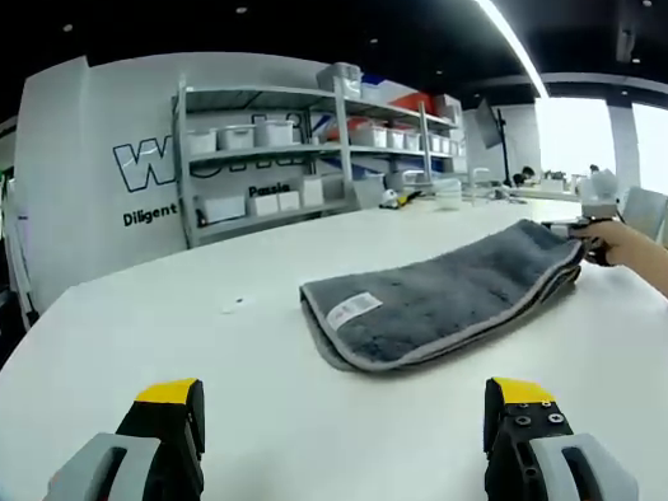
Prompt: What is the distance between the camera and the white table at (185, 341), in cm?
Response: 25.4 cm from the camera.

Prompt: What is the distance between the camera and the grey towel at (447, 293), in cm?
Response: 24.0 cm from the camera.

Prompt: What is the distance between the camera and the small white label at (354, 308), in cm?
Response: 24.0 cm from the camera.

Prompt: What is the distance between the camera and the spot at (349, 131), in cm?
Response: 305.2 cm from the camera.

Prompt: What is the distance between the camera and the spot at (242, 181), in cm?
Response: 249.9 cm from the camera.

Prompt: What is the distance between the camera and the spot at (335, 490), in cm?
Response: 9.5 cm from the camera.

